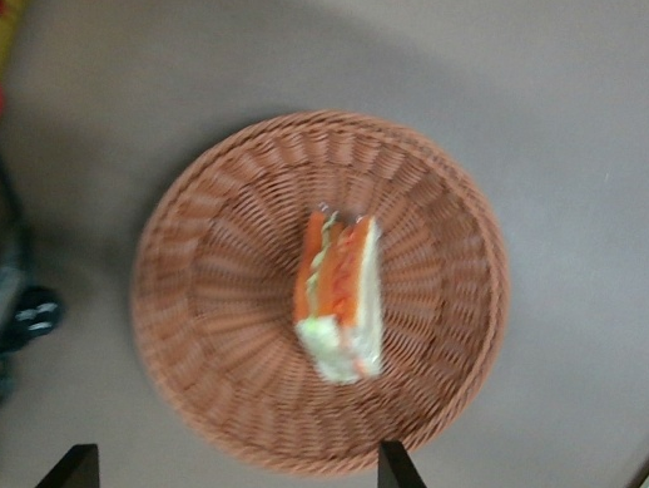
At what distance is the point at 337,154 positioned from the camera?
0.39 metres

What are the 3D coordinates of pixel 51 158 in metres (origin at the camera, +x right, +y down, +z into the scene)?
(-0.221, -0.069, 0.386)

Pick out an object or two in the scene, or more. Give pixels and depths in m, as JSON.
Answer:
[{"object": "sandwich", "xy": [338, 299], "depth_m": 0.304}, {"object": "basket", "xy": [216, 324], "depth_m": 0.409}]

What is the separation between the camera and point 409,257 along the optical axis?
1.364ft

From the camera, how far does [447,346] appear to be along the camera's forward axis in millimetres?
420

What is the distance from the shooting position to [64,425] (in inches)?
16.65

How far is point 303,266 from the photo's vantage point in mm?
341

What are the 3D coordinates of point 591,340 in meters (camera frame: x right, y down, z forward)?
(0.252, 0.091, 0.463)

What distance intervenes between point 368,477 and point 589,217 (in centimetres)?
31.5

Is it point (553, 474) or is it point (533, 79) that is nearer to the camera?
point (533, 79)

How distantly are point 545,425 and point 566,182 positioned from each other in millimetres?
233

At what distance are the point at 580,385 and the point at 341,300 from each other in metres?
0.30

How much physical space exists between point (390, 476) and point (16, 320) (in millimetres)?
350

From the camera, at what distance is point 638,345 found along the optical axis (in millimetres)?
469

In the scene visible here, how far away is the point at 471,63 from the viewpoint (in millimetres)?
412

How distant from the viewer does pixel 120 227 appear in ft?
1.31

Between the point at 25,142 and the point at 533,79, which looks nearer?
the point at 25,142

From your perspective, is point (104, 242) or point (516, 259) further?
point (516, 259)
